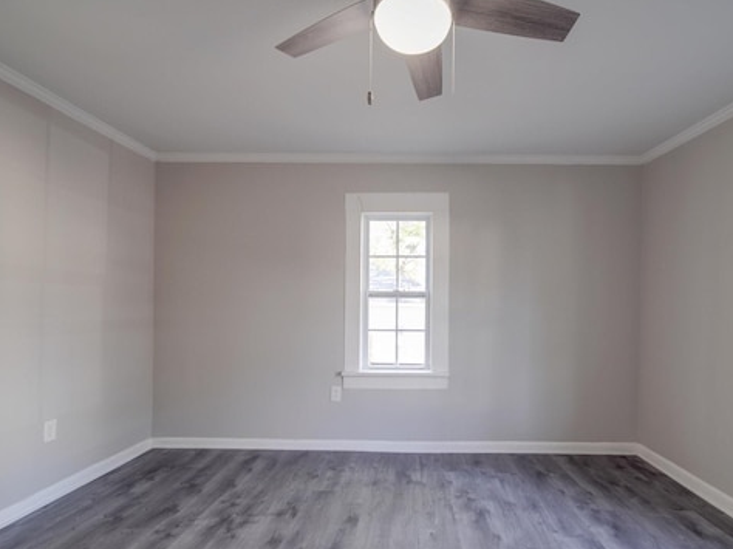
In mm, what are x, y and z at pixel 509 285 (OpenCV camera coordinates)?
(1204, 104, 3320)

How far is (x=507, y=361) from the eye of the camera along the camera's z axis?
3.27m

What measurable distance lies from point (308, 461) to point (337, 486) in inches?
19.9

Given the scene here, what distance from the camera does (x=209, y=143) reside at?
3435 mm

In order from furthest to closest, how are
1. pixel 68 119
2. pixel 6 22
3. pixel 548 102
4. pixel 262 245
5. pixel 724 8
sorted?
pixel 262 245 > pixel 68 119 > pixel 548 102 > pixel 6 22 > pixel 724 8

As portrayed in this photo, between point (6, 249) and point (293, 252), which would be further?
point (293, 252)

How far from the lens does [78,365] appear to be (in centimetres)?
289

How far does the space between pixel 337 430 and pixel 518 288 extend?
1918mm

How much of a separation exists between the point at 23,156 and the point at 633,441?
4633 millimetres

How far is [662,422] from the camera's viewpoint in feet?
9.26

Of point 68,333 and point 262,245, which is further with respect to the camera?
point 262,245

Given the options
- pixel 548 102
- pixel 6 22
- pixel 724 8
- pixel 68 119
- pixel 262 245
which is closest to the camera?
pixel 724 8

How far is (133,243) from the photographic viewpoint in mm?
3472

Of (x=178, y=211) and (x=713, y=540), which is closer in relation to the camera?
(x=713, y=540)

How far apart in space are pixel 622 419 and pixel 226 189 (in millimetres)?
3824

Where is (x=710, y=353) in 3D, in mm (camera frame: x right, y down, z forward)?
(2235, 516, 2423)

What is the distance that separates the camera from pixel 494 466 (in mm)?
2938

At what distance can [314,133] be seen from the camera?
3.14 metres

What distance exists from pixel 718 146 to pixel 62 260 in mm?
4230

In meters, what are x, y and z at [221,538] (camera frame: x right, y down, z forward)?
(-0.74, 1.39, 2.12)

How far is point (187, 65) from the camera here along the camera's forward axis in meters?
2.34

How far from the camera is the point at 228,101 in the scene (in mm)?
2704

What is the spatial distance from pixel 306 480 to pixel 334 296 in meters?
1.42
